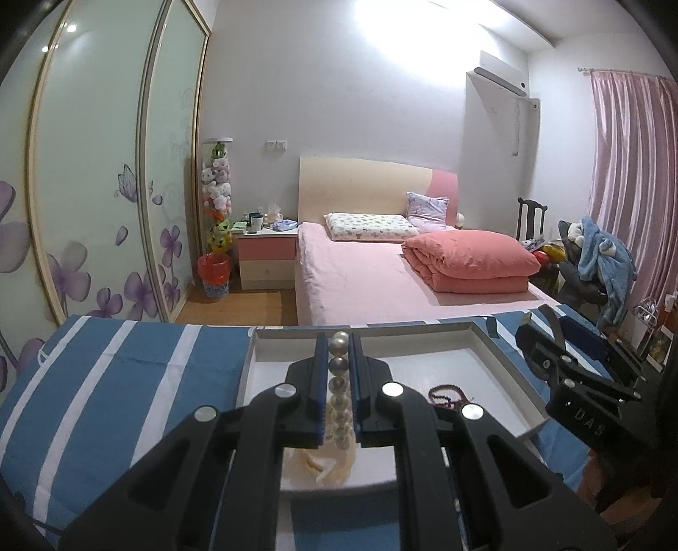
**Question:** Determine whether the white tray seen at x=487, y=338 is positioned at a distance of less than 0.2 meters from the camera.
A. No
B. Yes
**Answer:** A. No

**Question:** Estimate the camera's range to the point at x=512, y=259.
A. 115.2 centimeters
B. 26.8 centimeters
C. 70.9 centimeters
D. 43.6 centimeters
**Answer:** A. 115.2 centimeters

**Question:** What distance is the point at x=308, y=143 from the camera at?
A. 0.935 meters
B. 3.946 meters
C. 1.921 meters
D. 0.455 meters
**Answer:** C. 1.921 meters

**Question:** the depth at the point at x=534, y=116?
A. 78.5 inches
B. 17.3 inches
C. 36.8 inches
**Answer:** A. 78.5 inches

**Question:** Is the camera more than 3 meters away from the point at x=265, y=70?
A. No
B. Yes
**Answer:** A. No

